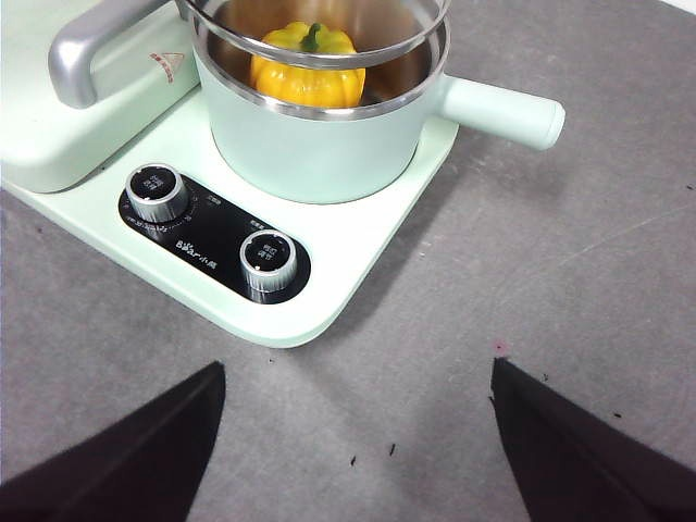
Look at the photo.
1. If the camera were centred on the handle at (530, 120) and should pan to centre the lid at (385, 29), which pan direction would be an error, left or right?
right
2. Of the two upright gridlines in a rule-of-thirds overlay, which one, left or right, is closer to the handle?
right
